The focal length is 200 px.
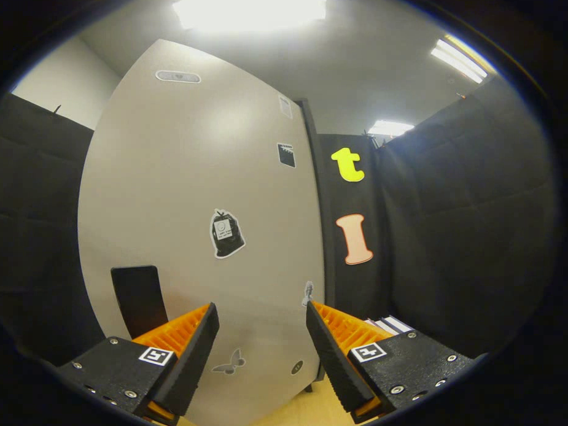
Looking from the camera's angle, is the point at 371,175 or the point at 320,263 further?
the point at 371,175

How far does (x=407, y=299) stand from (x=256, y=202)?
0.964 m

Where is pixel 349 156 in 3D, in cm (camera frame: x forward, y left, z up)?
(101.9, -35.9, 35.3)

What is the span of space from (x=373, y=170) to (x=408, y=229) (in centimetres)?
40.6

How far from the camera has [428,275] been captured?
0.696 metres

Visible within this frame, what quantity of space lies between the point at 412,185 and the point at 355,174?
0.316 metres

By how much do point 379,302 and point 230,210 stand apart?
1046mm

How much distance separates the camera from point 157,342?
69mm

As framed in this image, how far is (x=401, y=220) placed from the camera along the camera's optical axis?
2.891 feet

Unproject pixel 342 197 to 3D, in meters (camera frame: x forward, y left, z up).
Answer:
(0.972, -0.295, 0.090)

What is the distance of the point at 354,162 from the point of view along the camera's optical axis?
39.90 inches

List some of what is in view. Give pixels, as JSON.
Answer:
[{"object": "cabinet door", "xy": [185, 194]}]

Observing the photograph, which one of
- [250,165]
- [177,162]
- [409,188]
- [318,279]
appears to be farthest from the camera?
[409,188]

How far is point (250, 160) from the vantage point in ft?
0.735

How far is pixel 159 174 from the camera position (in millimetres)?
132

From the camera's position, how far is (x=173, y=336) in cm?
8.0

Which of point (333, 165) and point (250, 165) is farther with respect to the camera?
point (333, 165)

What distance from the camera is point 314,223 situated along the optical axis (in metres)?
0.325
